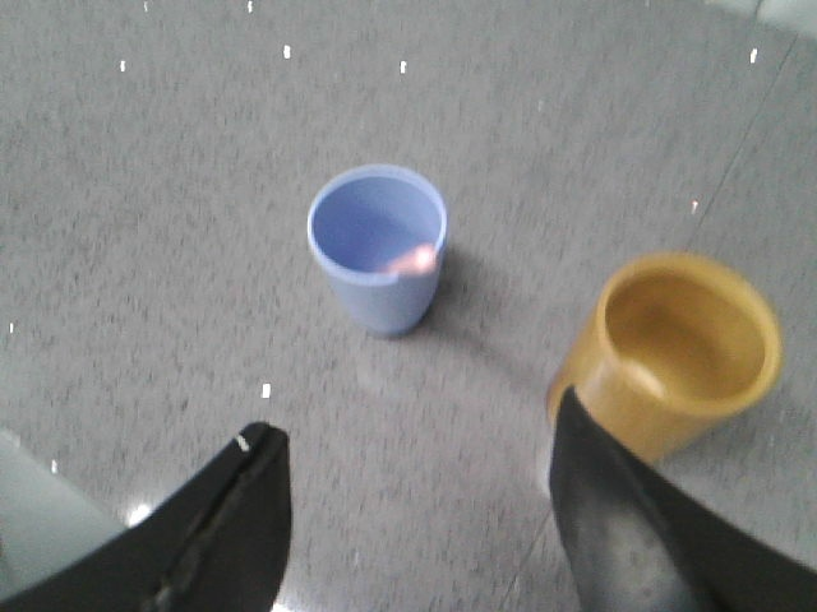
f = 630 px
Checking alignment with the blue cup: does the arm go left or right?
Left
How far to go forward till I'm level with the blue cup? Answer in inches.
11.2 inches
